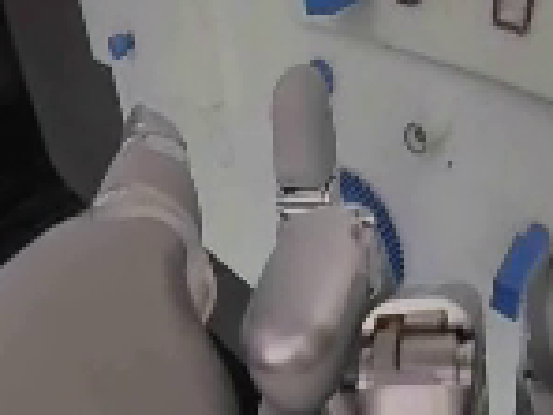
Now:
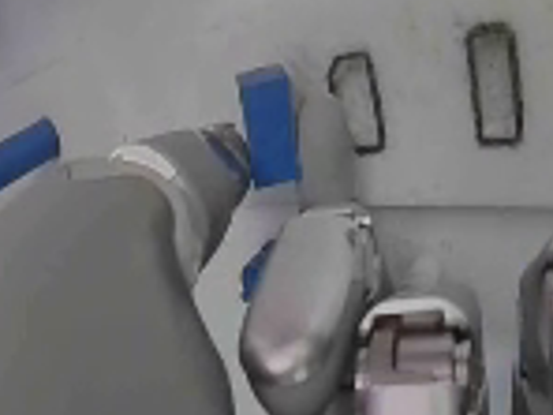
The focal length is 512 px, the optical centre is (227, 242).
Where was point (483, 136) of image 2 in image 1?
[498, 18]
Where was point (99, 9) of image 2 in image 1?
out of view
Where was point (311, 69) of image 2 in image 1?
out of view
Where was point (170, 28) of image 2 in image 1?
out of view
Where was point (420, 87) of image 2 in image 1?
out of view
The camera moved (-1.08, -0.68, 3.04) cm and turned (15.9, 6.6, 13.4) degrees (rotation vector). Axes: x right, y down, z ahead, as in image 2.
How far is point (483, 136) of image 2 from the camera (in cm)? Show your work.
Match in image 1: (498, 18)
Lens distortion: too large to triangulate
Estimated depth ≈ 11.2 cm
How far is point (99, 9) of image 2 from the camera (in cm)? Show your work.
Match in image 1: out of view, so can't triangulate
Estimated depth ≈ 18.4 cm
